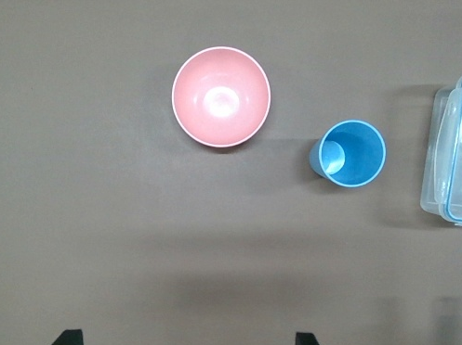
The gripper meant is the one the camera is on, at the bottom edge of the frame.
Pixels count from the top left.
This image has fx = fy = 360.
* **up/down move to align with the bowl located at (220, 87) (tool frame):** Up by 19.6 cm
* **the bowl located at (220, 87) lateral displacement from the gripper axis:** Right by 2.1 cm
* **measured depth of the bowl located at (220, 87):** 53.0 cm
